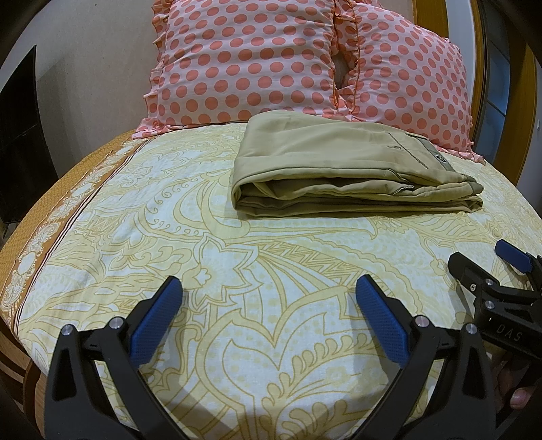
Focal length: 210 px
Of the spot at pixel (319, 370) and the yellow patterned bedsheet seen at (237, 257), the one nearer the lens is the spot at pixel (319, 370).
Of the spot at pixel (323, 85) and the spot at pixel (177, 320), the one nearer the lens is the spot at pixel (177, 320).
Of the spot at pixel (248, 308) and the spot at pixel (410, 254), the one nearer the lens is the spot at pixel (248, 308).
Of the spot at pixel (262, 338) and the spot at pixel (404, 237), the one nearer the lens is the spot at pixel (262, 338).
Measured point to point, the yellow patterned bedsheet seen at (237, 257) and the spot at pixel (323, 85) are 40.5 cm apart.
